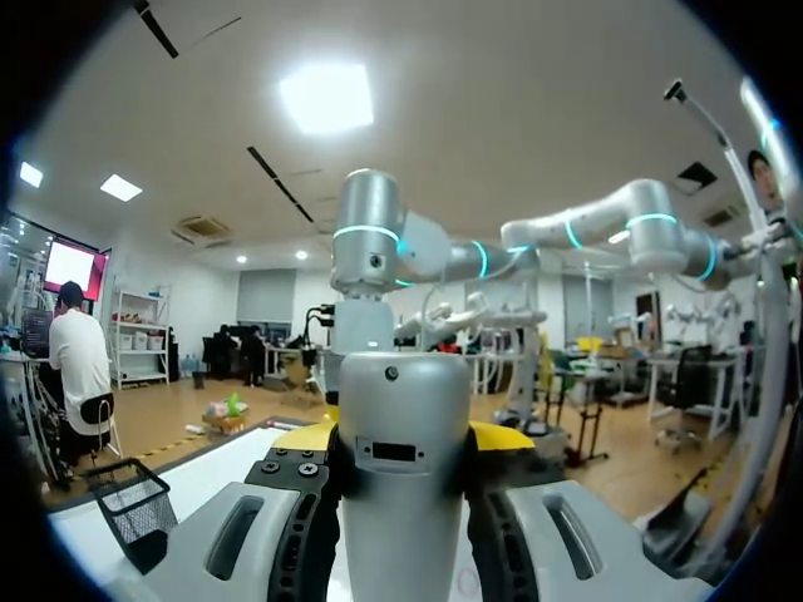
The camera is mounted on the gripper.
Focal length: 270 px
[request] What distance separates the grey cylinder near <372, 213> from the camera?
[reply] Around 14.1 inches.
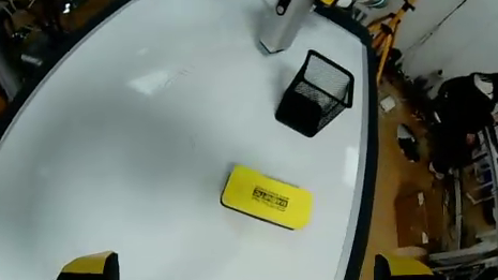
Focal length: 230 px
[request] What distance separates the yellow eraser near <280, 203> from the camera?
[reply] Around 10.6 inches.
